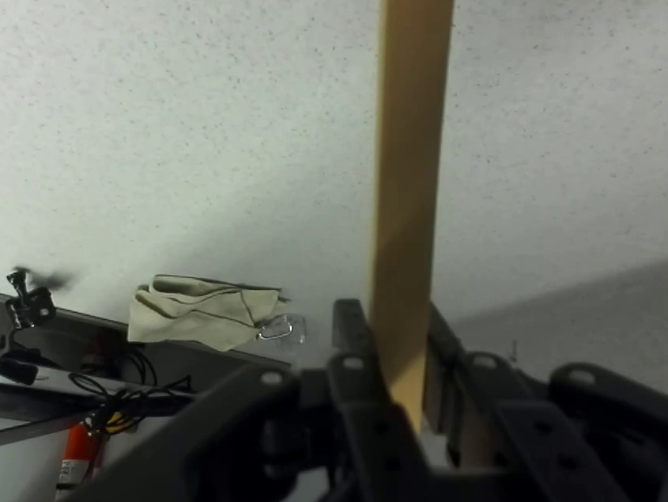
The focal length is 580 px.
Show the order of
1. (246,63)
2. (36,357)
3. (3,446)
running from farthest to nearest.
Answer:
(3,446)
(36,357)
(246,63)

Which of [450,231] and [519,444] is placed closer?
[519,444]

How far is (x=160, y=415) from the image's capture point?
1109mm

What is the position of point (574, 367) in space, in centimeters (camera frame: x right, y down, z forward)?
(5.0, 2.5, 12.8)

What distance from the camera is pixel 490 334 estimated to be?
65.1 centimetres

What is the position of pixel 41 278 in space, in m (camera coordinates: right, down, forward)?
(-0.310, 0.029, 0.586)

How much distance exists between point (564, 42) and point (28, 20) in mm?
274

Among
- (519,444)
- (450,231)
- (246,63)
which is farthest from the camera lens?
(450,231)

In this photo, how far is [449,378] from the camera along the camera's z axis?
13.3 cm

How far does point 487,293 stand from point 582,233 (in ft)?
0.435

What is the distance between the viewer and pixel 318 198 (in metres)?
0.443

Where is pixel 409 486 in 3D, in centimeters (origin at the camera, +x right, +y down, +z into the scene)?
(1.1, 3.4, 8.4)

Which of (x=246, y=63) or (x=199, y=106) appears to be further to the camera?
(x=199, y=106)

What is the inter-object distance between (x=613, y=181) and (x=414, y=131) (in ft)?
1.137

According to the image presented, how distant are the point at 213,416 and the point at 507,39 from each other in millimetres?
266

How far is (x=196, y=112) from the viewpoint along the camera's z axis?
0.354 meters

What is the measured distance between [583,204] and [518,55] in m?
0.168

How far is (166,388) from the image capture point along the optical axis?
3.308 feet

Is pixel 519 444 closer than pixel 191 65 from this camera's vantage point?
Yes

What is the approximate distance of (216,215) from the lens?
466 millimetres

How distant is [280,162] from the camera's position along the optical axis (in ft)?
1.317

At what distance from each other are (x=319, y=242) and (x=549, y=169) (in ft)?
0.626

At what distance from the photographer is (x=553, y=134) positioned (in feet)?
1.221
